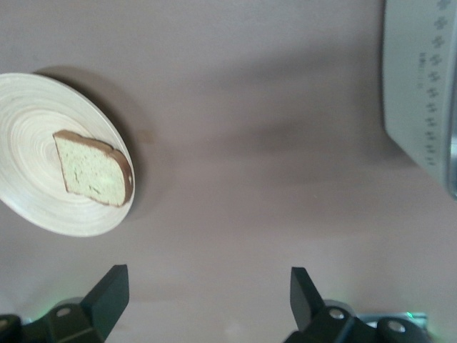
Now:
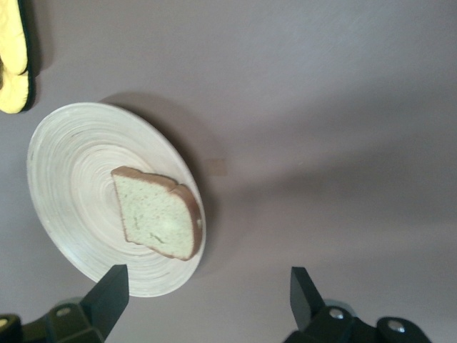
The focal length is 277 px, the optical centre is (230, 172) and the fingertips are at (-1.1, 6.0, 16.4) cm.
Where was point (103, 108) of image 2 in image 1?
[44, 81]
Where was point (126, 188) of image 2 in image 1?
[67, 149]
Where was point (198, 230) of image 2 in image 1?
[129, 184]
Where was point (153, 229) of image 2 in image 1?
[92, 182]
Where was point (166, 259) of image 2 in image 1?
[102, 206]
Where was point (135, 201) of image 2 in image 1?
[75, 160]
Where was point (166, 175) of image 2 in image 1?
[103, 140]
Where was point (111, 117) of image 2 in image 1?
[52, 89]
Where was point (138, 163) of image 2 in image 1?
[77, 128]
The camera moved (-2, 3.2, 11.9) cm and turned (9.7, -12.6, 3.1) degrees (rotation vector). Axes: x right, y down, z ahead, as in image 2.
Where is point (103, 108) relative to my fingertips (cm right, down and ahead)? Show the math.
In image 1: (44, 81)
Lens distortion: small
With the camera's turn undone = (44, 81) rotated by (-9.7, 12.6, -3.1) degrees = (124, 145)
Disparity in y = 145 - 108 = 37 px
Pixels from centre = 145 - 172 = -27 px
Depth = (focal length · move down - pixels from centre · move ahead) / disparity = (277 · 3.2 - (-27) · 11.9) / 37 = (886.4 - (-321.3)) / 37 = 1207.7 / 37 = 32.6 cm
Right of the camera = (x - centre x) · depth / focal length = (103 - 230) · 32.6 / 277 = -14.9 cm
Down from the camera = (y - centre y) · depth / focal length = (108 - 172) · 32.6 / 277 = -7.5 cm
Offset = (right, down, depth) - fingertips = (-14.9, -7.5, 32.6) - (-1.1, 6.0, 16.4) = (-13.8, -13.5, 16.2) cm
Between the fingers? no
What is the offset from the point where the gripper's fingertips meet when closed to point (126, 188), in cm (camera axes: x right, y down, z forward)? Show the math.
In image 1: (67, 149)
Lens distortion: small, but the parallax is too slight for a reliable depth
Estimated depth ≈ 37.3 cm
Right of the camera = (x - centre x) · depth / focal length = (126 - 230) · 37.3 / 277 = -14.0 cm
Down from the camera = (y - centre y) · depth / focal length = (188 - 172) · 37.3 / 277 = 2.2 cm
Offset = (right, down, depth) - fingertips = (-14.0, 2.2, 37.3) - (-1.1, 6.0, 16.4) = (-12.9, -3.8, 20.9) cm
Between the fingers? no
